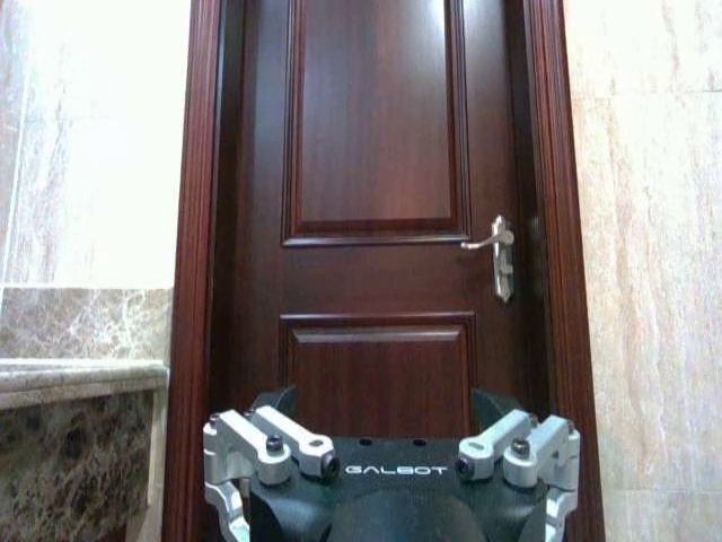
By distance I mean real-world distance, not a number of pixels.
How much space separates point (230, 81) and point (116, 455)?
648mm

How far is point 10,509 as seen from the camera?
0.452 meters

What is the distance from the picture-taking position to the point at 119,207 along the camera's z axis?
0.807 meters

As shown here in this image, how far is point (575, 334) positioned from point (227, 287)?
2.416 feet

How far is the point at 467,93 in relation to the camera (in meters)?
0.908

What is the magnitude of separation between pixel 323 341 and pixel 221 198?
1.096ft

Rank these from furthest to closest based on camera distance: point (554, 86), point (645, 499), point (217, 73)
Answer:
point (217, 73) → point (554, 86) → point (645, 499)

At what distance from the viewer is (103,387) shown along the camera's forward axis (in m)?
0.557

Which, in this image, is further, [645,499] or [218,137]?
[218,137]

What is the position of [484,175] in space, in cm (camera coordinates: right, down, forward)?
(28.3, -17.7, 87.3)

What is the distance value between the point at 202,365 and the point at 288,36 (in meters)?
0.658

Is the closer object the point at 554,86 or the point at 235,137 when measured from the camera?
the point at 554,86

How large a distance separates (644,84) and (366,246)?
657 mm

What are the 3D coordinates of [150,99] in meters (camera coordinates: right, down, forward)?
(-0.498, -0.302, 0.841)

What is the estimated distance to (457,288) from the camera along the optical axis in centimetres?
84.0

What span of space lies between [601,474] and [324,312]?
607mm

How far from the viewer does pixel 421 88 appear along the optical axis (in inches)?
36.22

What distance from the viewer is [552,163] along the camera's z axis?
0.760 meters

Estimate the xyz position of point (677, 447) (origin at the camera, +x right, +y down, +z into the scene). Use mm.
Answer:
(587, 245, 684)

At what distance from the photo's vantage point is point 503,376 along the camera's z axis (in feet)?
2.665

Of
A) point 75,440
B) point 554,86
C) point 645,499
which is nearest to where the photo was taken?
point 75,440

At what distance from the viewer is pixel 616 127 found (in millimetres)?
773

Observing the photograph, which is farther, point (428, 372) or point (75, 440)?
point (428, 372)
